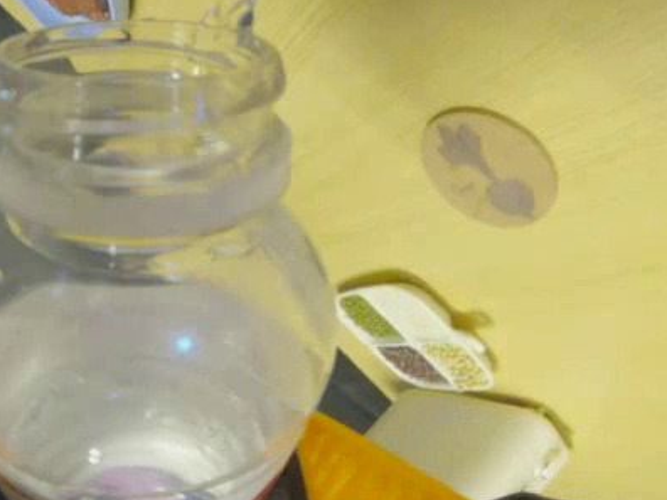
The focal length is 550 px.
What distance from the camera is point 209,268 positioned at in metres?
0.076

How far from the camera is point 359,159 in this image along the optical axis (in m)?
0.382

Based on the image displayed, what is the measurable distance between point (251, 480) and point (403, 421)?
0.479 m

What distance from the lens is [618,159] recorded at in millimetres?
247

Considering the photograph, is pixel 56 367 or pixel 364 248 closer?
pixel 56 367

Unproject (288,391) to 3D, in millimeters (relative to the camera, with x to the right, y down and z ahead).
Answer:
(-6, 26, 88)

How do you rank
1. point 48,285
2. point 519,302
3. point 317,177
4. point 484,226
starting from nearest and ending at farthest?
point 48,285 < point 484,226 < point 519,302 < point 317,177

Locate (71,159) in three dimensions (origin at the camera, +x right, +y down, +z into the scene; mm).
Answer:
(-31, -13, 60)

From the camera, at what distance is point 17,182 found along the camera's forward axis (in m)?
0.061

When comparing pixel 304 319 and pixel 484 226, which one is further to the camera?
pixel 484 226

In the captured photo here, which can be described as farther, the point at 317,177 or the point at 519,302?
the point at 317,177

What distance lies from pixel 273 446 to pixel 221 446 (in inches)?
0.43

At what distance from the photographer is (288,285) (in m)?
0.087

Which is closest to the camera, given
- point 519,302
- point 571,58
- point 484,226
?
point 571,58

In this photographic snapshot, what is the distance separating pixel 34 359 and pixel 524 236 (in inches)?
12.32

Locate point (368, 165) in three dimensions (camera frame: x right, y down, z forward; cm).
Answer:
(2.6, -6.5, 38.1)

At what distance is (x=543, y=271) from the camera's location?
350 millimetres

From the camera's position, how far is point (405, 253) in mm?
435

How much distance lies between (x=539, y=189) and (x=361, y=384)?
599 millimetres

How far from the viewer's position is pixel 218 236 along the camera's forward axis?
0.072 meters

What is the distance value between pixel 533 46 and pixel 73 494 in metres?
0.253

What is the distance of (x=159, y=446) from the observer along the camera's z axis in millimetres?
76

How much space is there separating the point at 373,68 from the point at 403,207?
4.93 inches
